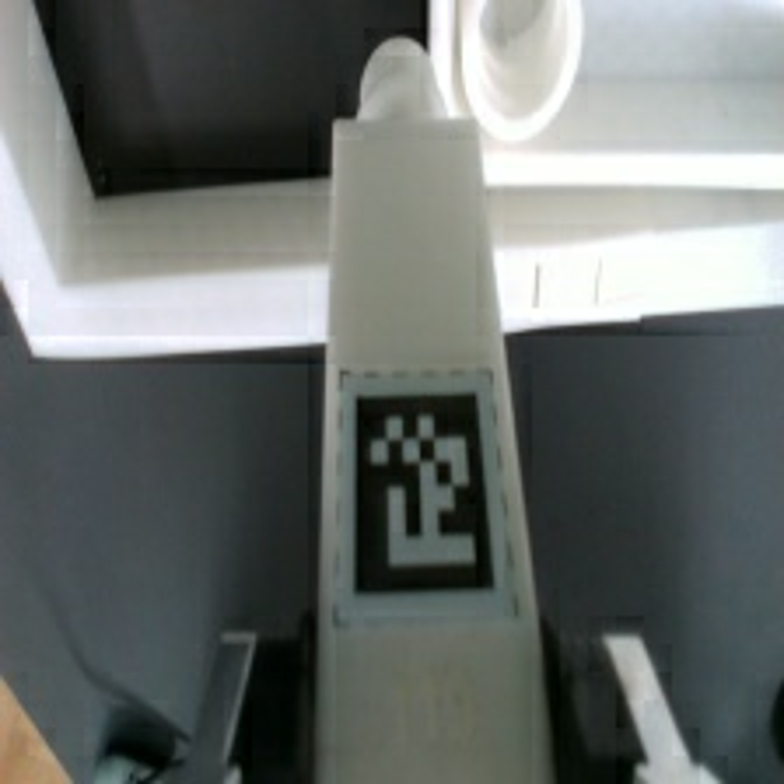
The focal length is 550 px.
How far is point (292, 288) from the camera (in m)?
0.193
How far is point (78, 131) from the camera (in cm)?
20.6
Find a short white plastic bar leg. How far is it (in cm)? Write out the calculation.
Pixel: (519, 57)
Edge pixels: (463, 71), (575, 71)
Size in pixels = 575 - 463 = 112 px
True size ≈ 3.2 cm
Distance = focal length × true size / size in pixels = 550 × 3.2 / 112 = 15.7 cm
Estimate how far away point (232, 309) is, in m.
0.197
